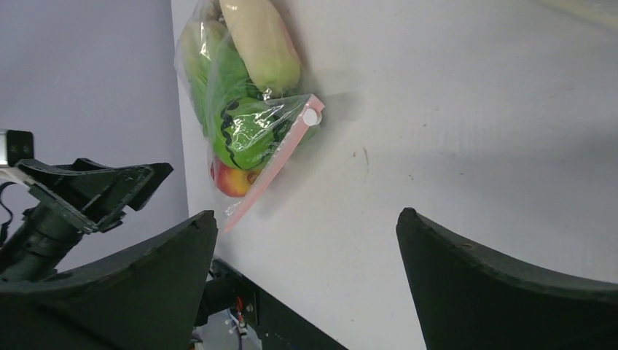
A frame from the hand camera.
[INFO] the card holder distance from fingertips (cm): Not found
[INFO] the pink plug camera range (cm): Pink plug not visible
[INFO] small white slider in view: Yes
